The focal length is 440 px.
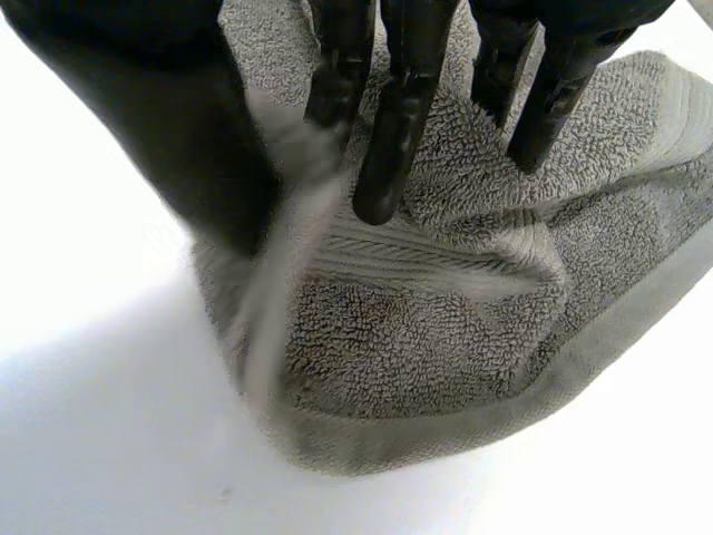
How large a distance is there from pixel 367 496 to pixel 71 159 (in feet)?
1.001

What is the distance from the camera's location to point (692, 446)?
35.0cm

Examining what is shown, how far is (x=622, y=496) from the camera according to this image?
1.086 feet

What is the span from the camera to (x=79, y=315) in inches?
10.95

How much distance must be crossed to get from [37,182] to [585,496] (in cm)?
45.2

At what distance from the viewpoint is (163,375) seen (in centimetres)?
28.0

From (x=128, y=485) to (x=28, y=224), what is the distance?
18.0 cm

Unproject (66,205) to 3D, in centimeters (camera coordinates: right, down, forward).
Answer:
(-19.4, -3.9, 29.4)

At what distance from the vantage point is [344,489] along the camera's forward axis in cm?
28.8

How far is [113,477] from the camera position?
0.851ft

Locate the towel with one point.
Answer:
(446, 334)

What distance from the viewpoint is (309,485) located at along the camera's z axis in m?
0.283

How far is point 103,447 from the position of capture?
0.861ft

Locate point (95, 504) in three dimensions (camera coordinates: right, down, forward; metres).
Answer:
(-0.150, 0.141, 0.254)

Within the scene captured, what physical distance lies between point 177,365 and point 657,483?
369mm
